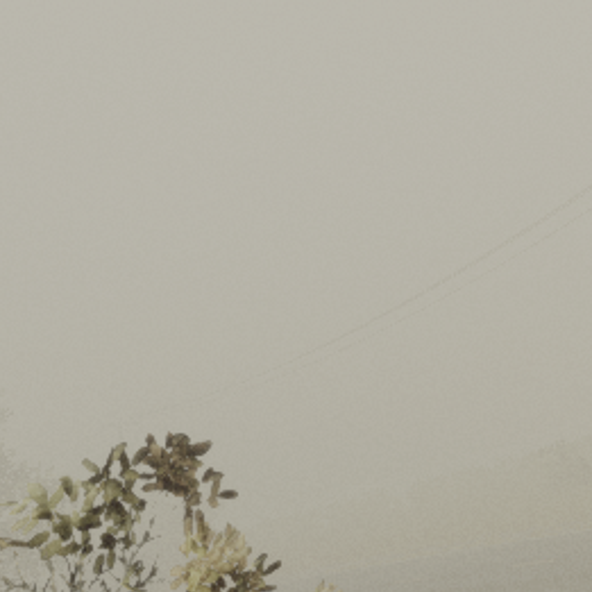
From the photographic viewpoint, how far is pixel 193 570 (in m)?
3.17

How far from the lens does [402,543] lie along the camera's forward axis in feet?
111

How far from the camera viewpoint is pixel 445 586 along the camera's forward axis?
2162 centimetres
